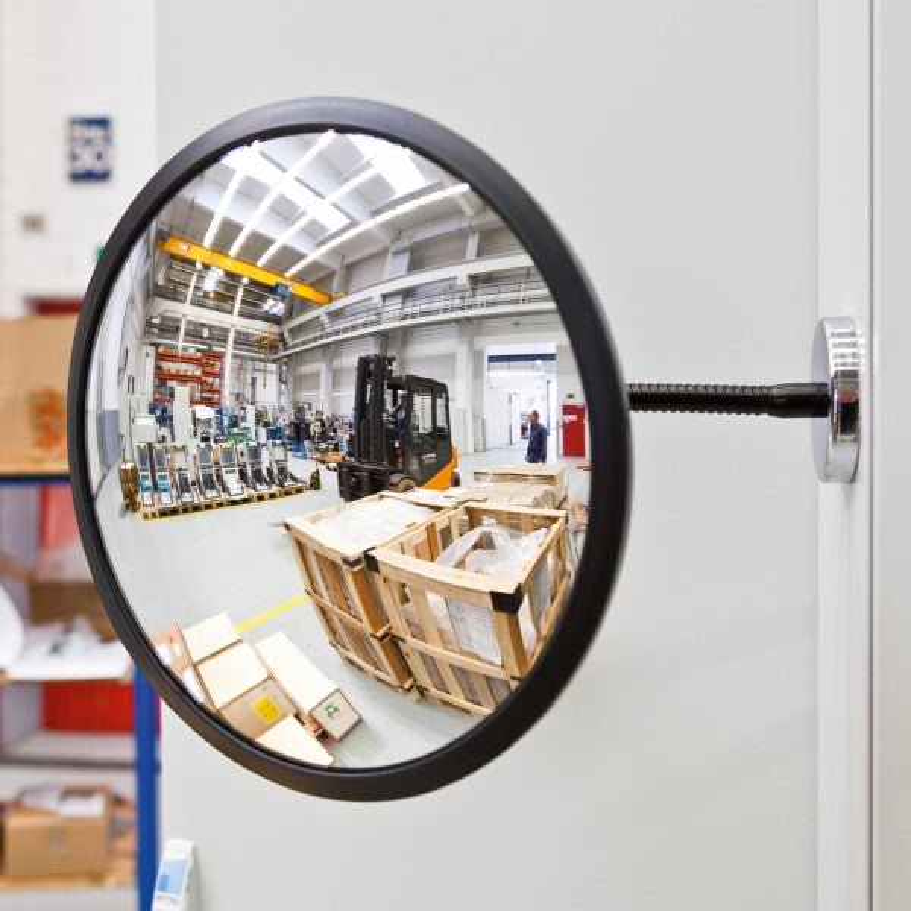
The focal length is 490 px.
width across the convex mirror:
12.7 inches
the chrome wall mount plate max extent:
3.2 inches
